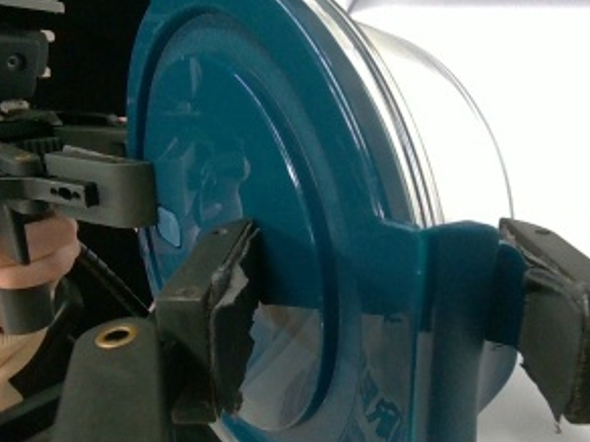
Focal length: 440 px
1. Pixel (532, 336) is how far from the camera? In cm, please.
7.5cm
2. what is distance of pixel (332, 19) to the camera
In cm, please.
8.2cm
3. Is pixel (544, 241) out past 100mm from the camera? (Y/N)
N
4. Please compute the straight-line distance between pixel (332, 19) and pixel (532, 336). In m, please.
0.069m
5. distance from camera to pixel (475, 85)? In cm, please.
22.2cm
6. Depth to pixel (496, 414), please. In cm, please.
15.7cm
